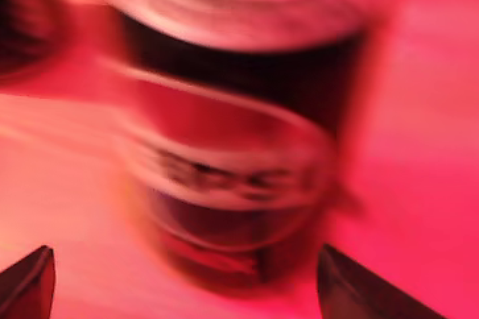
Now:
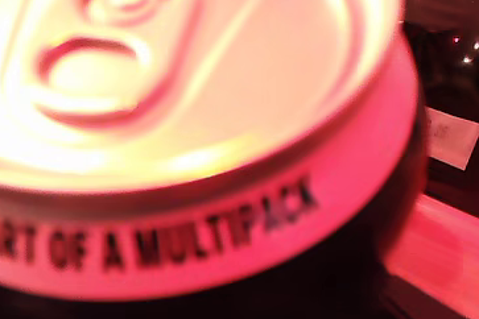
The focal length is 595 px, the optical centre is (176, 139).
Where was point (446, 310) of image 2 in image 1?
on the gripper
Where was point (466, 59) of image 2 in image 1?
out of view
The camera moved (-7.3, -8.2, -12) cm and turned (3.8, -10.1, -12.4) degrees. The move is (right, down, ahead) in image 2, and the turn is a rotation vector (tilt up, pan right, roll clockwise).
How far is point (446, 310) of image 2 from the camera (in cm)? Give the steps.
In image 1: it moves with the camera, so can't triangulate
Depth ≈ 10.0 cm
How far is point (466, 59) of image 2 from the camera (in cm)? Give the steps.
In image 1: out of view, so can't triangulate
Depth ≈ 34.8 cm
